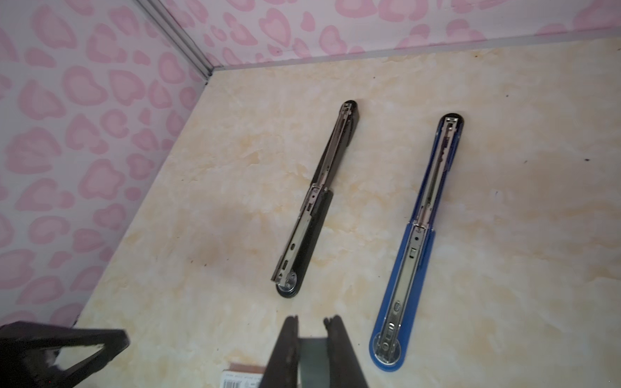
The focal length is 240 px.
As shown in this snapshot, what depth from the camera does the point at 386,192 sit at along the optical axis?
0.322 m

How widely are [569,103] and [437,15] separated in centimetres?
21.2

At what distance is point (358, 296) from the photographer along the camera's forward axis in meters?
0.287

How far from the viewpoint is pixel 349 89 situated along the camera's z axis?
420 mm

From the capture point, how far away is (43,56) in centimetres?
44.2

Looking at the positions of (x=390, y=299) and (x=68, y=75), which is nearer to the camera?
(x=390, y=299)

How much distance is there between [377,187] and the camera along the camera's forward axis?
33.0 cm

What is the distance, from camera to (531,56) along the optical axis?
313 mm

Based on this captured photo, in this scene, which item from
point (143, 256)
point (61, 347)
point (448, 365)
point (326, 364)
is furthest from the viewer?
point (143, 256)

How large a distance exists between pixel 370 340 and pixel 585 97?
1.172 feet

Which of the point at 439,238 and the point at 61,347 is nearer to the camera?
the point at 61,347

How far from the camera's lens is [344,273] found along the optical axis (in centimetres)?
30.3

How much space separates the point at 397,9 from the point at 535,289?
0.402 metres

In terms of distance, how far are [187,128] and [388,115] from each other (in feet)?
1.581

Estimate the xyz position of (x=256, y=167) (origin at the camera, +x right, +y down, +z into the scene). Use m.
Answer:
(-0.099, -0.045, 0.439)

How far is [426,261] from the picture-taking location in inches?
10.52

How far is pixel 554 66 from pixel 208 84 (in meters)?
0.671

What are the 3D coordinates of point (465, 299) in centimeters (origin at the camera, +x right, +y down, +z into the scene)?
(16.1, 10.3, 24.4)

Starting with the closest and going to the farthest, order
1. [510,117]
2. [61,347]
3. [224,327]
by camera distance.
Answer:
[61,347] < [510,117] < [224,327]

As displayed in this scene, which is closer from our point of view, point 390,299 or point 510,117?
point 390,299

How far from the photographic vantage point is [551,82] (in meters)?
0.290

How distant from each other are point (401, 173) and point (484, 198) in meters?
0.097

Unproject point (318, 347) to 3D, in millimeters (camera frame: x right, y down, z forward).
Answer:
(3, 51, 83)
